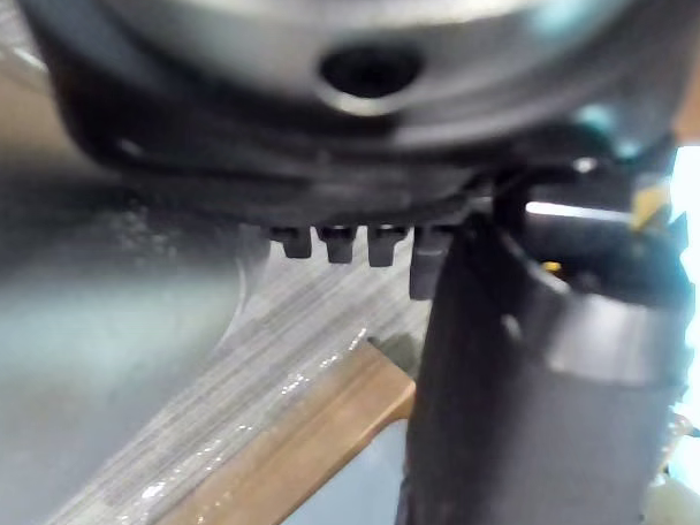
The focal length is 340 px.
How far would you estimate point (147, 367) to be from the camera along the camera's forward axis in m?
0.078

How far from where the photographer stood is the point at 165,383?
0.086 metres

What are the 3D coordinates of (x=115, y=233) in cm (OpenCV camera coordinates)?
(-4.7, -0.6, 7.2)

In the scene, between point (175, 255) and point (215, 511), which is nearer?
point (175, 255)

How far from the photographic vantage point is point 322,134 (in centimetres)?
4.9

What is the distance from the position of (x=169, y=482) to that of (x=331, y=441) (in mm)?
429

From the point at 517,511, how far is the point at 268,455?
671mm

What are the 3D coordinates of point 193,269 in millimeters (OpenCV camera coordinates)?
(-39, 2, 87)

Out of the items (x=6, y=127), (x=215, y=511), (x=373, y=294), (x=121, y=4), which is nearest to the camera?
(x=121, y=4)

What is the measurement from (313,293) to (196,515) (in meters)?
0.451

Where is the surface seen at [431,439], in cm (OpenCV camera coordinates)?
(1.6, 3.5, 6.7)

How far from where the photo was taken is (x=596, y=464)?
48 mm

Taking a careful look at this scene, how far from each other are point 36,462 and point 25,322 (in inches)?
1.04

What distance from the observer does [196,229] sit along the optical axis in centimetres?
9.0

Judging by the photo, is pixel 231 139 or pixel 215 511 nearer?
pixel 231 139

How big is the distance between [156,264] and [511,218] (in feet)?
0.238

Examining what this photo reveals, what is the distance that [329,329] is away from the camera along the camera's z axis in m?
0.779

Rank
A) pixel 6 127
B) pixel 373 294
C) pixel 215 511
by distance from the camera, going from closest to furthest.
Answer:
pixel 6 127 → pixel 215 511 → pixel 373 294

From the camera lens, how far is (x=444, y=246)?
4.03 inches

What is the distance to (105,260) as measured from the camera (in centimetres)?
6.8

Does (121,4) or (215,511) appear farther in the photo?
(215,511)

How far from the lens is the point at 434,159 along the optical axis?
5.1cm

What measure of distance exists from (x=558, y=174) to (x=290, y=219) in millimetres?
54
